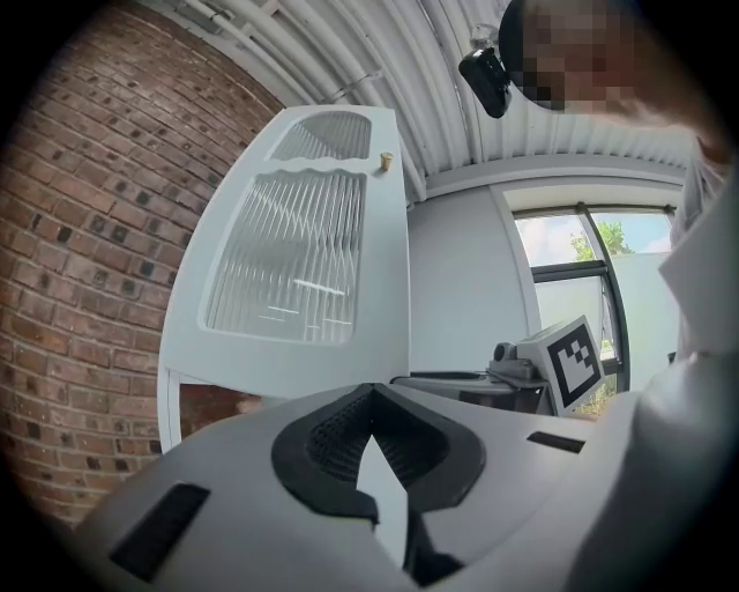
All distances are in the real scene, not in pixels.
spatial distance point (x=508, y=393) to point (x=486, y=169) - 74.0 inches
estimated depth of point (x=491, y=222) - 46.4 inches
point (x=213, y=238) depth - 7.1 inches
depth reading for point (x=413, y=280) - 53.1 inches
